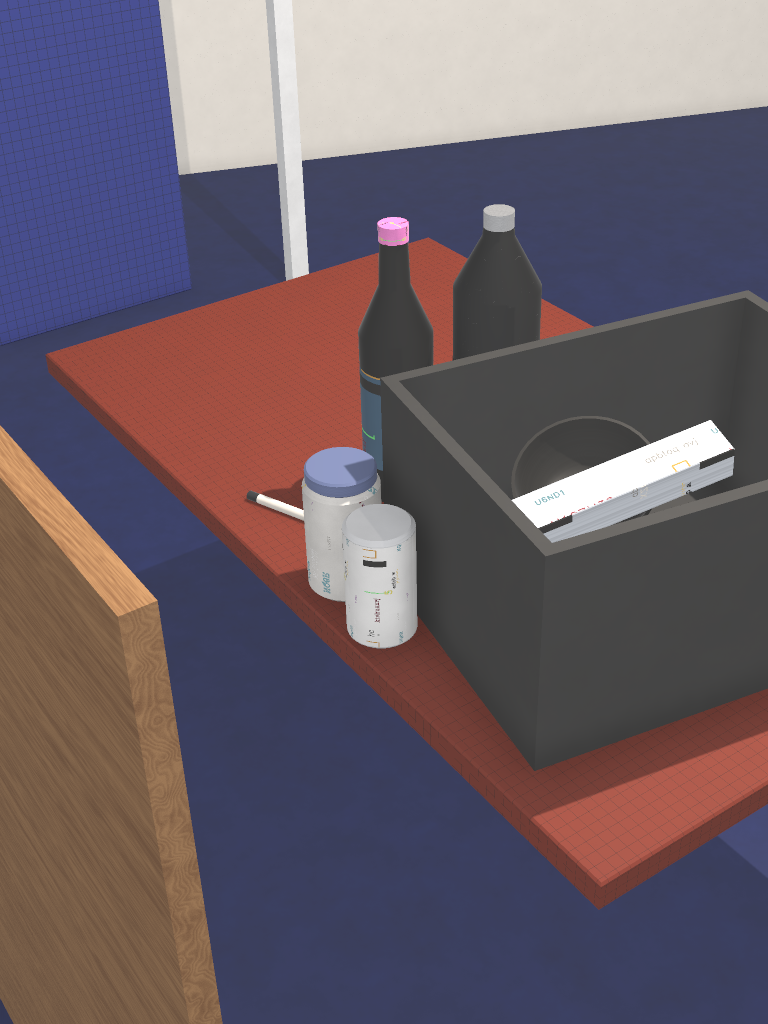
Input: If I'm looking through this camera, how far away is the box at [630, 483]? Report lengths in metres.
Output: 1.15m.
Input: 0.84m — is the point at [738, 408] closer than that to the camera?
Output: No.
Input: Please report the distance between the lens and the can at [380, 575]. Report lengths in metres.
Output: 1.20m.
